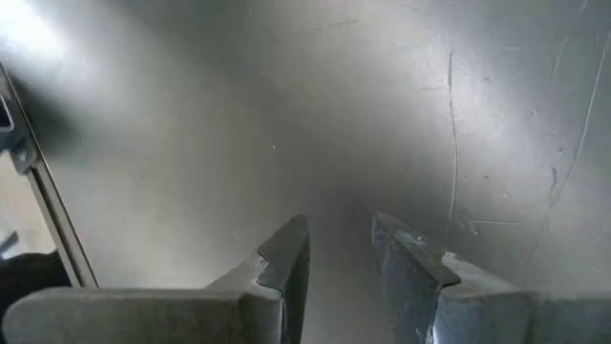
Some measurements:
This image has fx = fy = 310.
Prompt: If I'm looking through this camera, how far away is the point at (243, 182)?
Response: 17.1 cm.

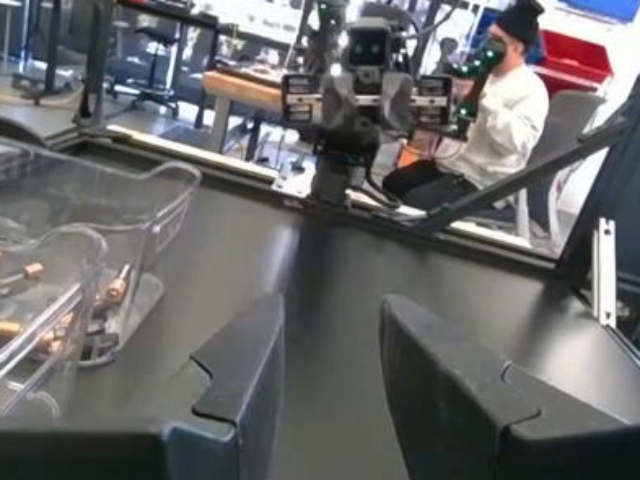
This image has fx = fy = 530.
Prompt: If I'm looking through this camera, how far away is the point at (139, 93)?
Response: 295.8 cm.

